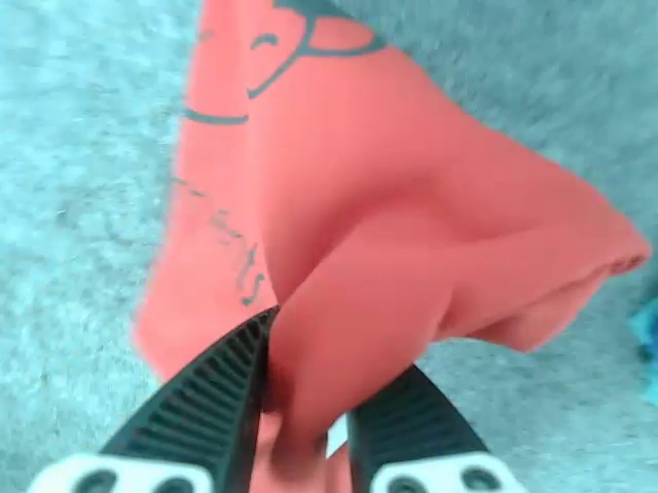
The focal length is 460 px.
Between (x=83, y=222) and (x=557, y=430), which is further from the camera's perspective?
(x=557, y=430)

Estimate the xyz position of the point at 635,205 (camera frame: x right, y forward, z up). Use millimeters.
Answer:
(129, 203, 18)

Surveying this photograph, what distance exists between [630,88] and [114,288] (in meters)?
0.24

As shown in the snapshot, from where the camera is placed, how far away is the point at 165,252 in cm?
21.1

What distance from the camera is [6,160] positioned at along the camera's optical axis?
203 mm

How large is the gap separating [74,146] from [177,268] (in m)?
0.07

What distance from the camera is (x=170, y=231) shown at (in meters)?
0.21

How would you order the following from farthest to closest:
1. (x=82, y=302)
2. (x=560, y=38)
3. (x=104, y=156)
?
(x=82, y=302) → (x=104, y=156) → (x=560, y=38)

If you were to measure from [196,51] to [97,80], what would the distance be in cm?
4.4

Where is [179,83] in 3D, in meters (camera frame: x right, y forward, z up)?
(-0.066, 0.191, 0.067)

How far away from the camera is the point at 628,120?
0.19m

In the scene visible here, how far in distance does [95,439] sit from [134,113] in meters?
0.17

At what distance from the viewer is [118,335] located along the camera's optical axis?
230 millimetres

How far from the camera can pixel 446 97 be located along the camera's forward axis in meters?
0.19

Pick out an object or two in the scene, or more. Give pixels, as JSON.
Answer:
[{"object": "red shirt", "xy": [412, 206]}]

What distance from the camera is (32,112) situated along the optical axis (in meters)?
0.20

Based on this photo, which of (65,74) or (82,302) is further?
(82,302)

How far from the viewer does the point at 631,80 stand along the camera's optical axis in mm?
186
